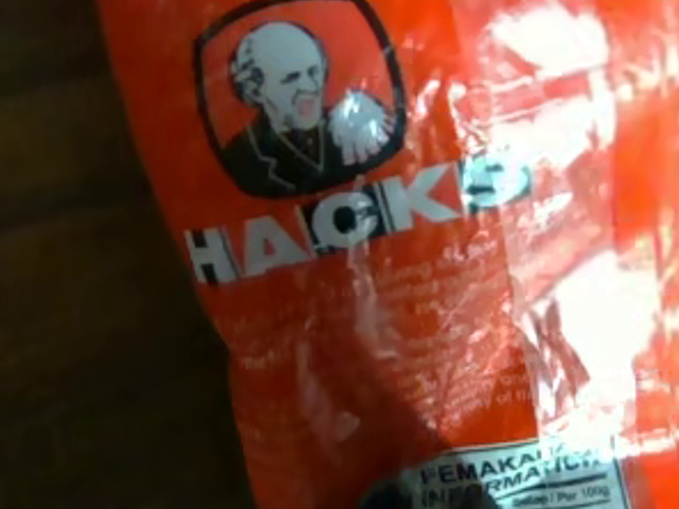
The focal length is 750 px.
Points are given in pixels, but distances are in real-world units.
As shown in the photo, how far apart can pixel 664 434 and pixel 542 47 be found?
0.165 ft

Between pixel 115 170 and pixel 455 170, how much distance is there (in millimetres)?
40

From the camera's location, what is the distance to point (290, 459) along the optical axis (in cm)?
8.6

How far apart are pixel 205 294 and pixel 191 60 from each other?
2.4cm

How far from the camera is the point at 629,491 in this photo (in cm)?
9.1

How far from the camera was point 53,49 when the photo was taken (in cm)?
8.8

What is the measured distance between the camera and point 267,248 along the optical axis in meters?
0.08

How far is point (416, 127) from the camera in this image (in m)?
0.08

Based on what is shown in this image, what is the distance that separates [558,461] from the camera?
89 millimetres

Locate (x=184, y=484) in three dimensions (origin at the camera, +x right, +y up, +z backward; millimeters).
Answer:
(-19, -29, -94)

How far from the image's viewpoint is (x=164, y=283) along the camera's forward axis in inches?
3.64

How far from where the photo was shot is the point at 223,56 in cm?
7.4

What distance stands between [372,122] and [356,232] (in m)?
0.01

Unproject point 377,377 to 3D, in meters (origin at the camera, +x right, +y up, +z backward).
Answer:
(0.004, -0.014, -0.083)

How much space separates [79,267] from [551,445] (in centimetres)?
6.0

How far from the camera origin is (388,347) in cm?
8.2

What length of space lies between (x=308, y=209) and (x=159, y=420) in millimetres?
34

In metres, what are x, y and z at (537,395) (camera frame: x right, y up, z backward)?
(0.024, -0.017, -0.087)
